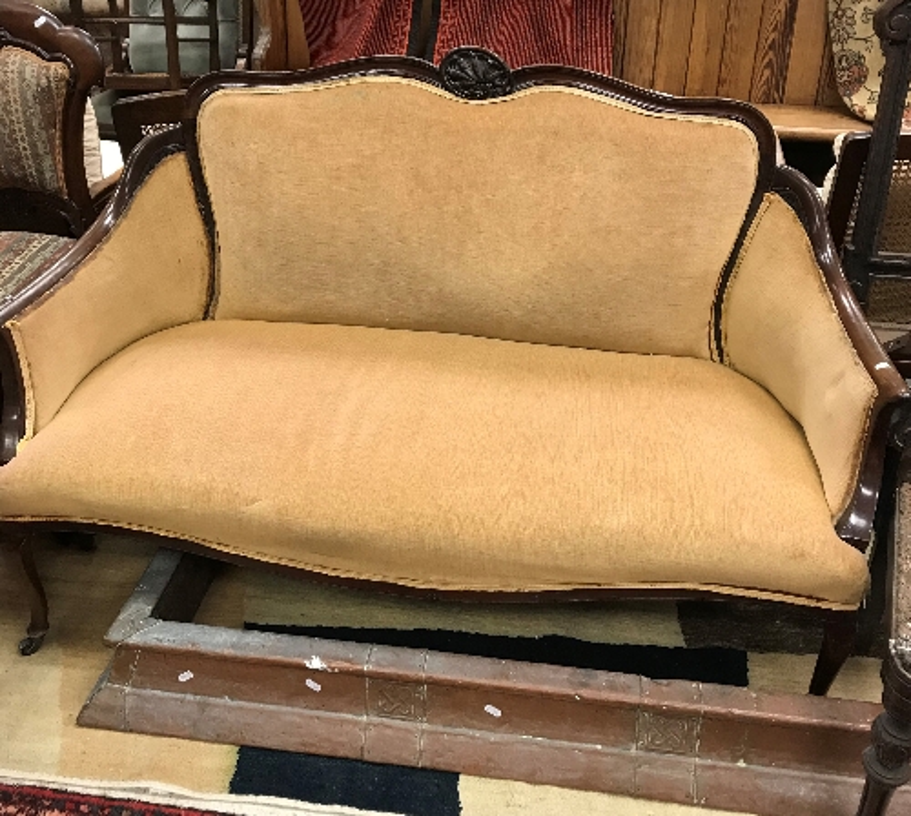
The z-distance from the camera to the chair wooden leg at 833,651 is 2.11 m.
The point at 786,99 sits 3.48 m from the camera.
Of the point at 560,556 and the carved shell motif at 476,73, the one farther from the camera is the carved shell motif at 476,73.
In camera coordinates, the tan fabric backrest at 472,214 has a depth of 2.43 m.
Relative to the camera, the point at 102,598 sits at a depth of 2.43 m.
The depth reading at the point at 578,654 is 2.32 m.
